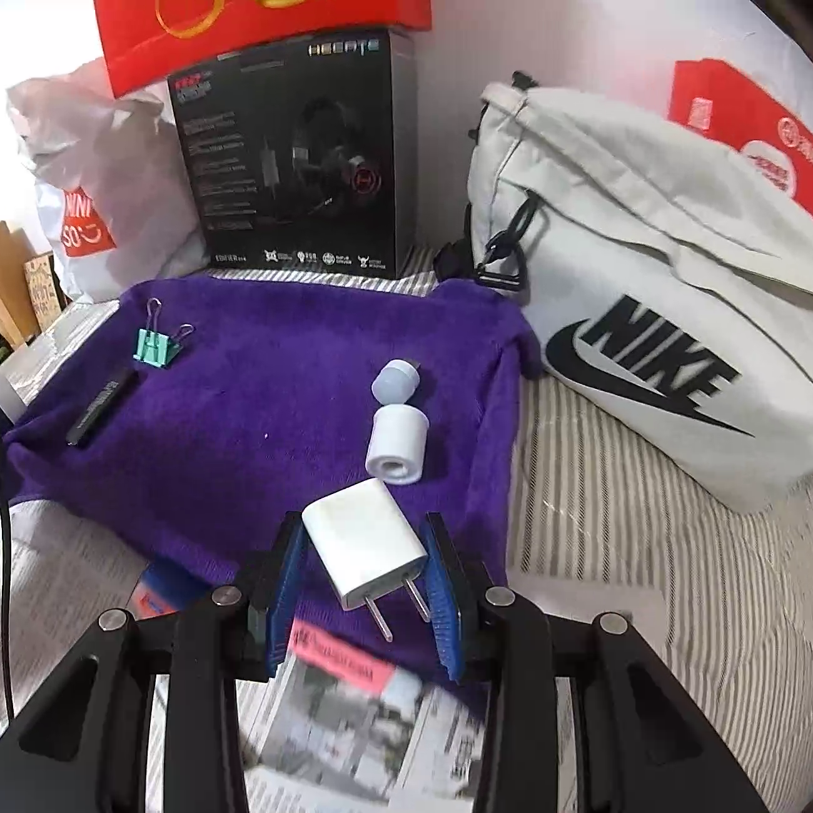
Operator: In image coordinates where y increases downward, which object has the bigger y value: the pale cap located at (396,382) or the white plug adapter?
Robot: the white plug adapter
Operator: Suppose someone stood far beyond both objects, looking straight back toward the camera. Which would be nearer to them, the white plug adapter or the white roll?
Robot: the white roll
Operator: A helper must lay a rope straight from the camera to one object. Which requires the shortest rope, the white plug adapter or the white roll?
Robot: the white plug adapter
